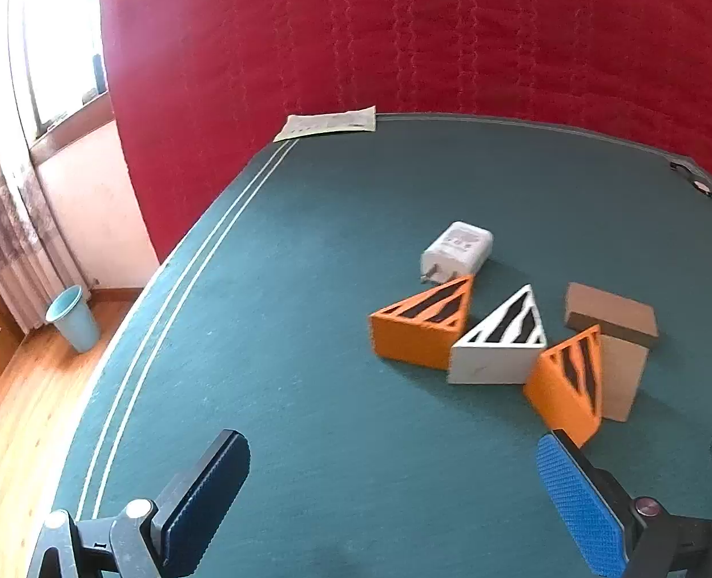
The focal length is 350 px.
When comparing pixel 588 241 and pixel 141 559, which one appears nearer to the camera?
pixel 141 559

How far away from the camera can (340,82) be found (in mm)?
523

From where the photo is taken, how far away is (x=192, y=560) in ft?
0.195

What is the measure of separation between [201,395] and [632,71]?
73.8 cm

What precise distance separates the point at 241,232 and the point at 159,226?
0.623 meters

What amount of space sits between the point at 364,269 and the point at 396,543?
0.164m

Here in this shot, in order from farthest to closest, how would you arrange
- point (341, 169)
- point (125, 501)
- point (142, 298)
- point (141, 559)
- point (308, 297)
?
point (341, 169) → point (142, 298) → point (308, 297) → point (125, 501) → point (141, 559)

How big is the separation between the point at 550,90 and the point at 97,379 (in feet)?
2.250

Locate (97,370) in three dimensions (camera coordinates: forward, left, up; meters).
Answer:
(0.191, 0.181, -0.048)

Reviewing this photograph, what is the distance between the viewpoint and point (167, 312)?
22.4 centimetres

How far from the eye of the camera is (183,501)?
0.217ft

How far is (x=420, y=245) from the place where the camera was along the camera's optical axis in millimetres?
243

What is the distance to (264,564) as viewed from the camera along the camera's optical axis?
104 millimetres

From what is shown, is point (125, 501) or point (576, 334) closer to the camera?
point (125, 501)

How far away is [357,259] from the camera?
23.7 cm

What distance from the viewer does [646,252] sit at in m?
0.218

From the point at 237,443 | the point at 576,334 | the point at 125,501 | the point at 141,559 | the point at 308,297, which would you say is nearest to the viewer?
the point at 141,559

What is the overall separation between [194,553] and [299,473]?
0.247ft

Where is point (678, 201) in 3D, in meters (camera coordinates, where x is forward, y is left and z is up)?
(0.290, -0.389, 0.127)

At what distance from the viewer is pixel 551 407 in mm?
127

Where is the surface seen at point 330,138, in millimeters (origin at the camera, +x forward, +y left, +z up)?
(447, 38, 203)

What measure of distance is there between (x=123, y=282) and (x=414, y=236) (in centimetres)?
164.5

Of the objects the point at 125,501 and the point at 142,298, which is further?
the point at 142,298
